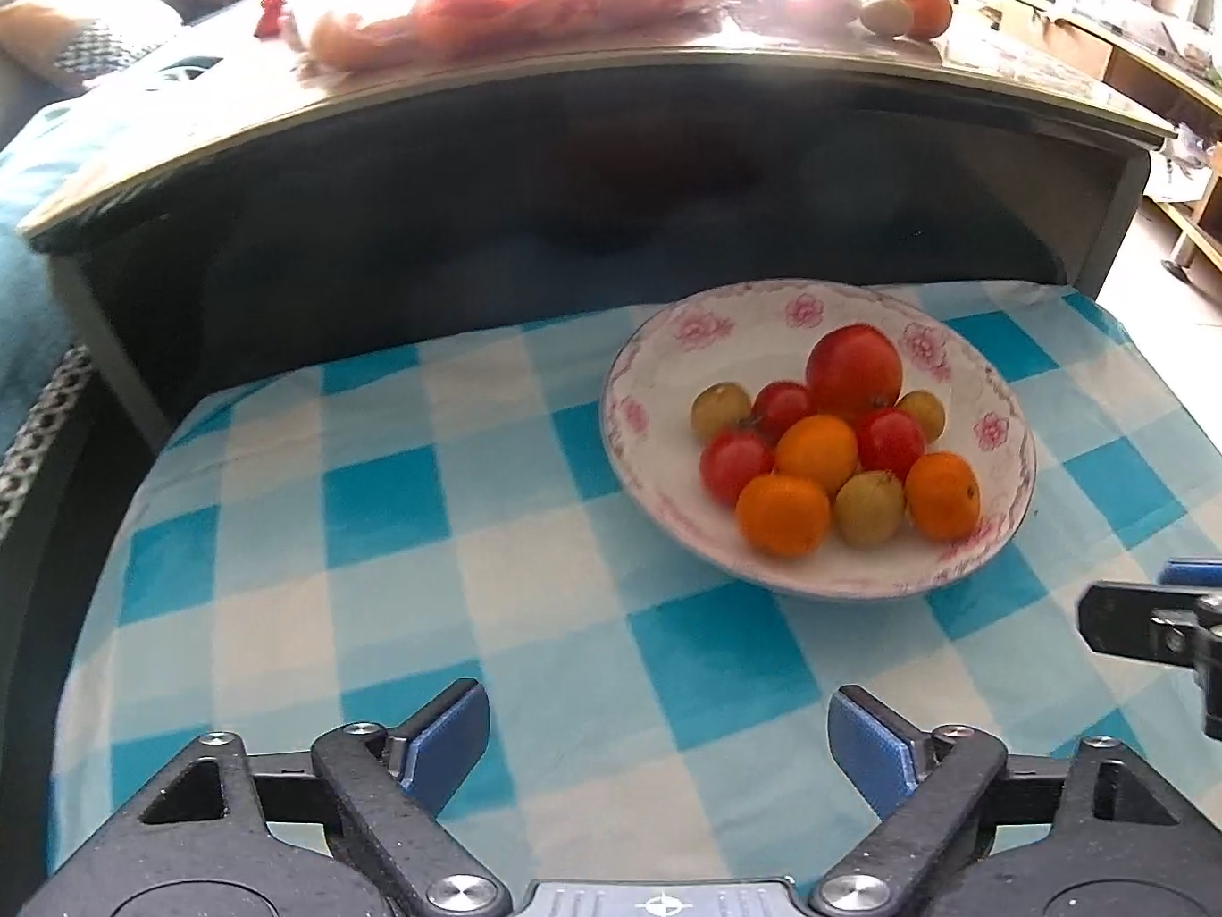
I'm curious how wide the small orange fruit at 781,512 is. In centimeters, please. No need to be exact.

Looks like 3 centimeters.

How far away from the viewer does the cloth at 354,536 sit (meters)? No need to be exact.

It's about 0.26 meters away.

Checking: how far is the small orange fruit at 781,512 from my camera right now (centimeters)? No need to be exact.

The small orange fruit at 781,512 sits about 23 centimeters away.

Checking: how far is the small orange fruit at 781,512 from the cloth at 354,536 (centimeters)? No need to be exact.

Looks like 17 centimeters.

